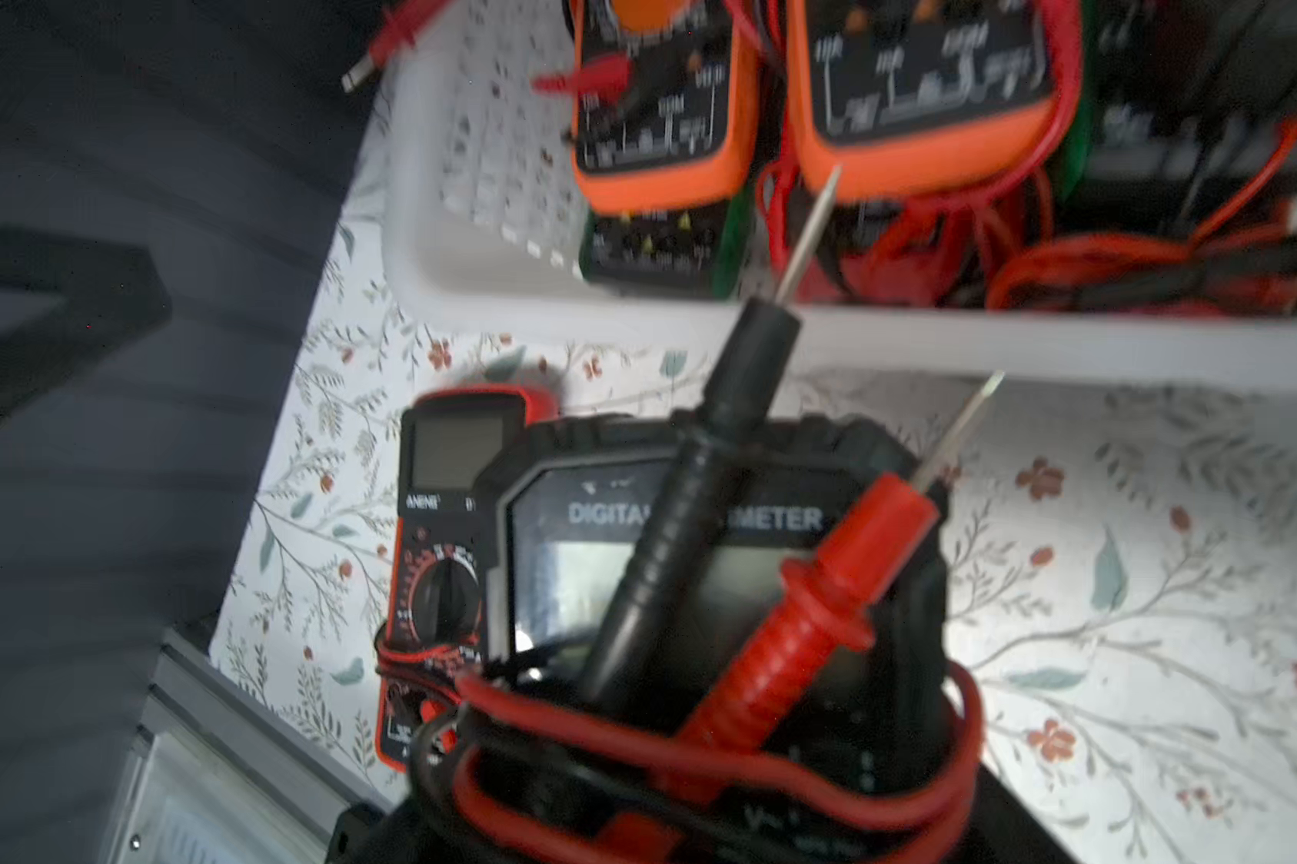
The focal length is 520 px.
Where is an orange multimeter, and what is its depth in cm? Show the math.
Location: (663, 145)
Endpoints: (575, 107), (758, 107)
Apparent size = 758 - 575 = 183 px
Real size ≈ 7.6 cm
Depth = focal length * real size / apparent size = 520 * 7.6 / 183 = 21.6 cm
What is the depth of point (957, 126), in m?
0.15
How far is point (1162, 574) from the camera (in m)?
0.20
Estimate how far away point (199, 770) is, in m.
0.35
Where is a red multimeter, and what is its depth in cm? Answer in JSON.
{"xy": [458, 424], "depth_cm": 27.0}
